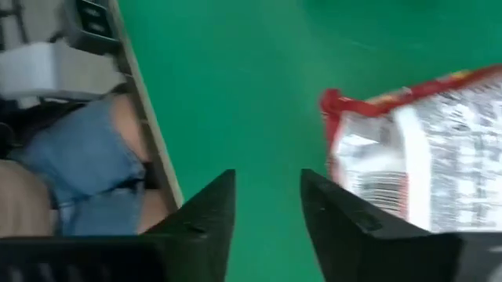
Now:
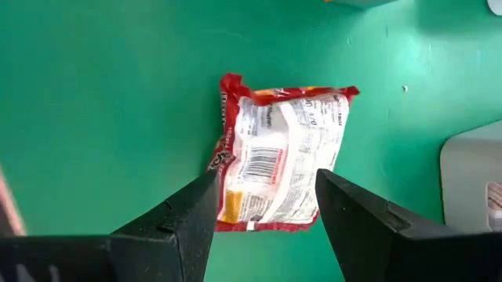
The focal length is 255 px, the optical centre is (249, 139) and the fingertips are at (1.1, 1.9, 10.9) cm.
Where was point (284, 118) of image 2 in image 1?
[398, 130]
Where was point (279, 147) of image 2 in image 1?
[399, 169]
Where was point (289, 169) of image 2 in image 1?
[420, 199]
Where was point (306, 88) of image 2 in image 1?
[451, 77]
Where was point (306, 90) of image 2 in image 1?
[451, 80]
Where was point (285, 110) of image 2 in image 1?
[403, 118]
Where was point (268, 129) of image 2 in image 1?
[384, 147]
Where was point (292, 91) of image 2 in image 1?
[424, 87]
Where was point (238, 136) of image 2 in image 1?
[339, 160]
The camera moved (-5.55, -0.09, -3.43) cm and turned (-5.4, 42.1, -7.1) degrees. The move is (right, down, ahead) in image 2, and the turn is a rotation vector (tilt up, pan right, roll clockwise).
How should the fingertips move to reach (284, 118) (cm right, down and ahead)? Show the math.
Same point in image 1: (398, 130)
Lens distortion: small
Without the rotation = (398, 130) rotated by (5.4, -42.1, 7.1) degrees = (198, 112)
Disparity in x = 198 - 284 = -86 px
Pixels from centre = 198 - 249 = -51 px
Depth = (focal length · move right - pixels from centre · move ahead) / disparity = (255 · (-5.55) - (-51) · (-3.43)) / (-86) = (-1415.25 - 174.93) / (-86) = -1590.18 / (-86) = 18.5 cm
Right of the camera = (x - centre x) · depth / focal length = (284 - 249) · 18.5 / 255 = 2.5 cm
Down from the camera = (y - centre y) · depth / focal length = (118 - 139) · 18.5 / 255 = -1.5 cm
From the fingertips = (right, down, depth) - fingertips = (2.5, -1.5, 18.5) - (1.1, 1.9, 10.9) = (1.4, -3.4, 7.6) cm
Between the fingers? no
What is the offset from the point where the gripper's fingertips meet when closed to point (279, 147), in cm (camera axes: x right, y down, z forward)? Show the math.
Same point in image 1: (399, 169)
Lens distortion: small
Without the rotation = (399, 169) rotated by (5.4, -42.1, 7.1) degrees = (194, 147)
Disparity in x = 194 - 279 = -85 px
Pixels from centre = 194 - 249 = -55 px
Depth = (focal length · move right - pixels from centre · move ahead) / disparity = (255 · (-5.55) - (-55) · (-3.43)) / (-85) = (-1415.25 - 188.65) / (-85) = -1603.9 / (-85) = 18.9 cm
Right of the camera = (x - centre x) · depth / focal length = (279 - 249) · 18.9 / 255 = 2.2 cm
Down from the camera = (y - centre y) · depth / focal length = (147 - 139) · 18.9 / 255 = 0.6 cm
From the fingertips = (right, down, depth) - fingertips = (2.2, 0.6, 18.9) - (1.1, 1.9, 10.9) = (1.1, -1.3, 8.0) cm
Between the fingers? no
